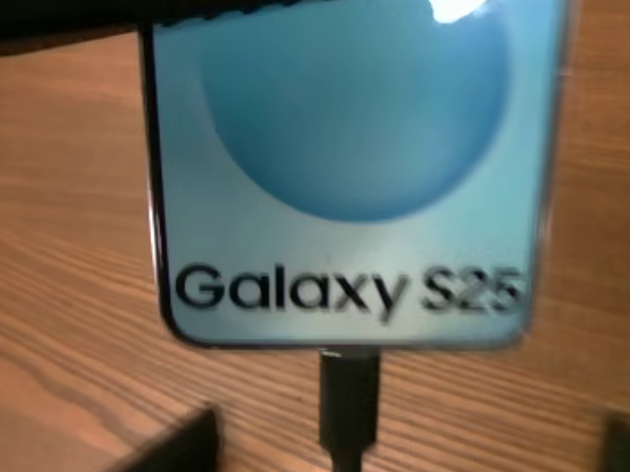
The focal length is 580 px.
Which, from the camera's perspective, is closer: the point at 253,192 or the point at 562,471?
the point at 253,192

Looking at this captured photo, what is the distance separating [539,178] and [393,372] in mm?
283

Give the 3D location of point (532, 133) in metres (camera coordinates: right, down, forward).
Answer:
(0.037, -0.017, 0.093)

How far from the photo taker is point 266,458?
0.406 meters

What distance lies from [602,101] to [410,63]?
0.266 meters

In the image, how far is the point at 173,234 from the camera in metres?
0.106

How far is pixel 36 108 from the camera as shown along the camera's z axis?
558 millimetres

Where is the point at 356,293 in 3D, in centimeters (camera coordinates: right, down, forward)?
(0.8, 1.0, 10.5)

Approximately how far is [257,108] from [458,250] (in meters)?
0.042

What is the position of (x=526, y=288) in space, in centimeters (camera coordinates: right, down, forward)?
(3.9, 1.0, 10.2)

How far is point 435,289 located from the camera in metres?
0.104

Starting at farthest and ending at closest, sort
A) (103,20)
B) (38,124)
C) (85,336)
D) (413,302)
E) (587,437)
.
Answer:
(38,124) > (85,336) > (587,437) > (413,302) > (103,20)

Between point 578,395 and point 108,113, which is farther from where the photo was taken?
point 108,113

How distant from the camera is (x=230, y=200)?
103 millimetres

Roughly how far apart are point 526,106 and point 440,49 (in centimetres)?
1.7

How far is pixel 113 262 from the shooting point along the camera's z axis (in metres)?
0.494

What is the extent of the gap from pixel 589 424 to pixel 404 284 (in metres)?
0.255

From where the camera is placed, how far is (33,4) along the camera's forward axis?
0.259ft

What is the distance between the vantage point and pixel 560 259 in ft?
1.029

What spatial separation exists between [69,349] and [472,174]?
0.483 metres

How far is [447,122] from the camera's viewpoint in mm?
94

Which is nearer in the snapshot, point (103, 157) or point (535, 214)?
point (535, 214)

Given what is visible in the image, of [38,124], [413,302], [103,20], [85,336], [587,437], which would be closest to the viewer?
[103,20]
